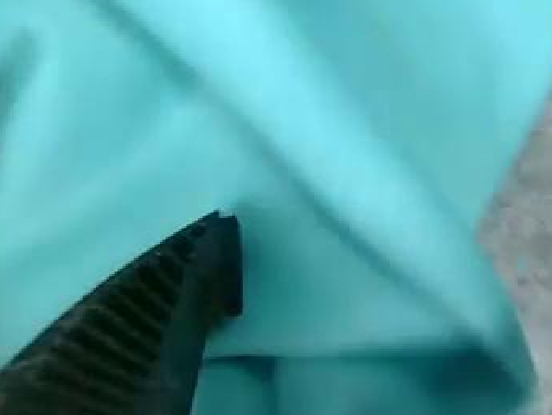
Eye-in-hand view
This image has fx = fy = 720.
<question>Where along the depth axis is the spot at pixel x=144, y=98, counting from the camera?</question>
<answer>14.9 cm</answer>
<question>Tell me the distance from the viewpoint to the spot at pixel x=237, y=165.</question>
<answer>14.9 cm</answer>
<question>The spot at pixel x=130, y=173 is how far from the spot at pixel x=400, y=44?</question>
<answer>6.3 cm</answer>
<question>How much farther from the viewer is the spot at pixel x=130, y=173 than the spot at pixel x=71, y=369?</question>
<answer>5.6 cm</answer>
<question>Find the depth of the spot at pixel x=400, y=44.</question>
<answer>15.0 cm</answer>
